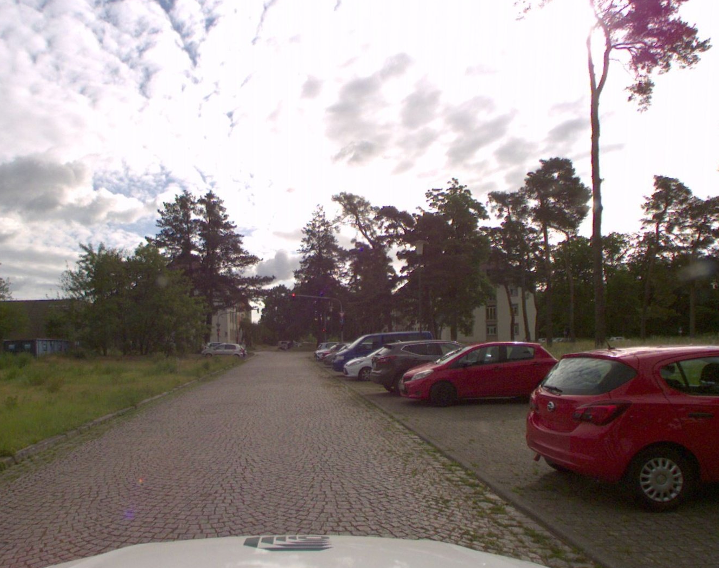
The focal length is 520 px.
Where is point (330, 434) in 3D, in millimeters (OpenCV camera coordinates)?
(-511, 2453, 8477)

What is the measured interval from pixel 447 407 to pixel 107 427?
7511 mm

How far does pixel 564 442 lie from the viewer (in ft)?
18.2

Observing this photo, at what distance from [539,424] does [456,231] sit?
59940 mm

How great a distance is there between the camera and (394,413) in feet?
37.4

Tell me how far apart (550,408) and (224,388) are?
1332cm

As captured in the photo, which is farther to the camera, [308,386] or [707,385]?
[308,386]

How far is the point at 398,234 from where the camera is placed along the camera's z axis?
49.5 metres

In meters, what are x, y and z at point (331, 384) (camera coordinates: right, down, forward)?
(-1.17, 3.75, 19.60)

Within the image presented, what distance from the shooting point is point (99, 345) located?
40.2 m

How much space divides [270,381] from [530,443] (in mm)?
15466

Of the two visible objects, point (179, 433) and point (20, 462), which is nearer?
point (20, 462)

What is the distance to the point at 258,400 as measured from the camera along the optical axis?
1327cm

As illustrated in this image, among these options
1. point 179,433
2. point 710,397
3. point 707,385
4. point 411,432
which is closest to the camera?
point 710,397

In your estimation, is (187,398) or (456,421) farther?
(187,398)

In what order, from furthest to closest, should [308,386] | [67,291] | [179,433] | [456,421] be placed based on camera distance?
1. [67,291]
2. [308,386]
3. [456,421]
4. [179,433]

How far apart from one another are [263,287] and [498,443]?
2394 inches

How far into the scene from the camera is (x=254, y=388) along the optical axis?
17.1 metres

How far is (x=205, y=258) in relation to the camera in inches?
2413

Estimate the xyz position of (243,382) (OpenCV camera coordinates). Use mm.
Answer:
(-4721, 3871, 20261)

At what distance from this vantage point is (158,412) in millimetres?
11416

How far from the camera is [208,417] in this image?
1033 cm

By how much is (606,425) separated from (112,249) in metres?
44.6
